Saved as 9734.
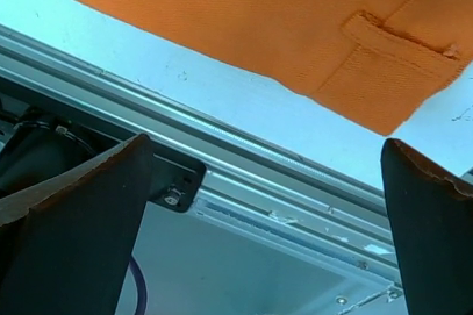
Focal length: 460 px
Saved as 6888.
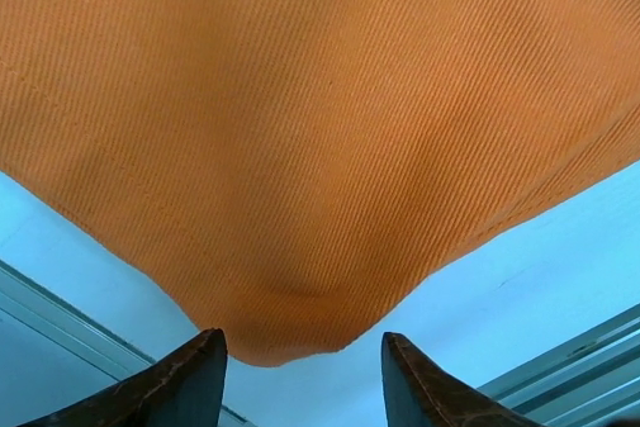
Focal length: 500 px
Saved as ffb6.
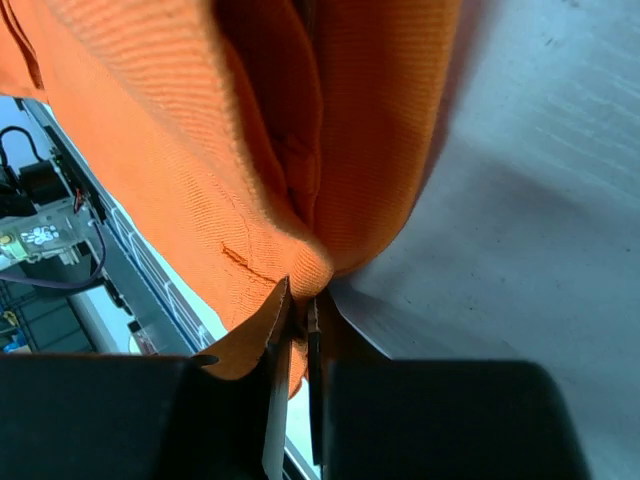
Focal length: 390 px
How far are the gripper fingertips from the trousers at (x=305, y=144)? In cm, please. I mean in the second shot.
Looks like 5.8 centimeters.
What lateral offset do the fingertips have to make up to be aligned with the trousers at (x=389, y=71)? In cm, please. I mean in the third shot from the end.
Should be 5.1 centimeters to the right.
